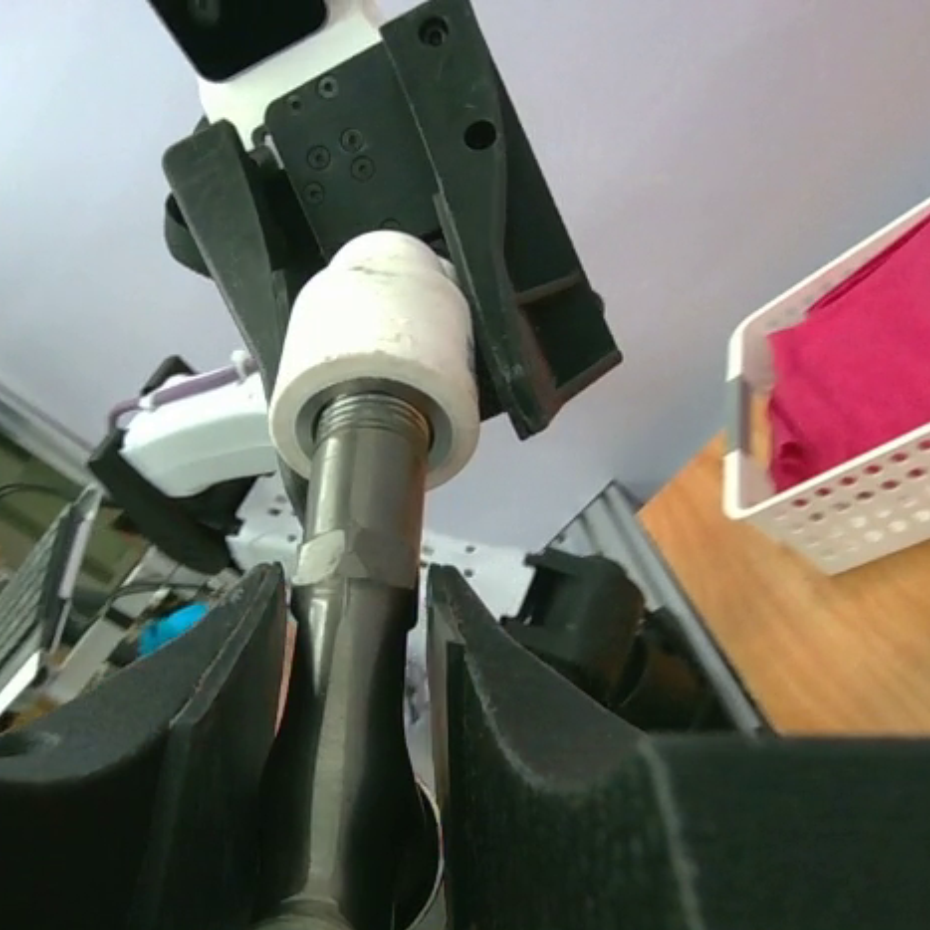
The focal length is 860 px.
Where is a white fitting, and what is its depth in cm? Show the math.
Location: (377, 355)
Edges: (283, 347), (473, 366)
Apparent size = sqrt((473 - 283)^2 + (366 - 347)^2) = 191 px
Physical size: about 3.4 cm
Distance from the camera = focal length * physical size / apparent size = 860 * 3.4 / 191 = 15.3 cm
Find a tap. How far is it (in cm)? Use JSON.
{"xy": [353, 658], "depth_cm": 11.4}
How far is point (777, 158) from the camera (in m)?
0.702
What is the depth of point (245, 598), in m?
0.123
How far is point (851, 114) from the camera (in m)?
0.688
